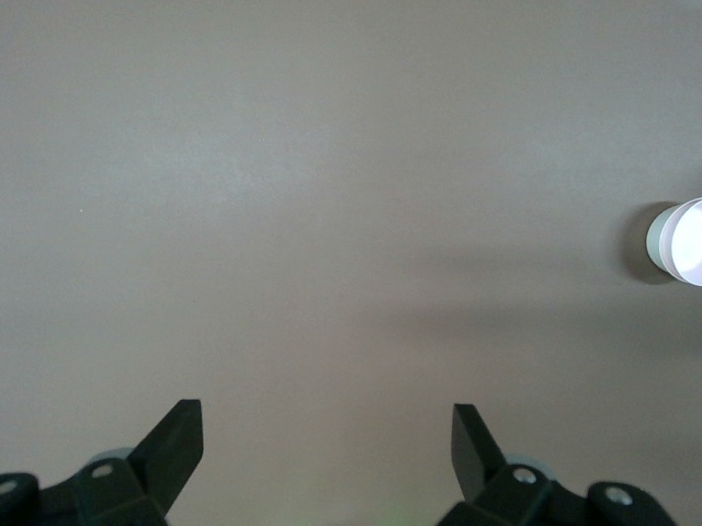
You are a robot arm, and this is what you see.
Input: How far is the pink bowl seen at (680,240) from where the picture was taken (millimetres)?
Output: It's 552 mm away.
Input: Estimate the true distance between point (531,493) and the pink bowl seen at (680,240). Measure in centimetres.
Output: ~60.4 cm
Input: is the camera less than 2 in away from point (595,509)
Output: nope
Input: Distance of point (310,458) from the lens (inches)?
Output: The camera is 25.9 in from point (310,458).
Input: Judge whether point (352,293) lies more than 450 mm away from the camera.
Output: yep
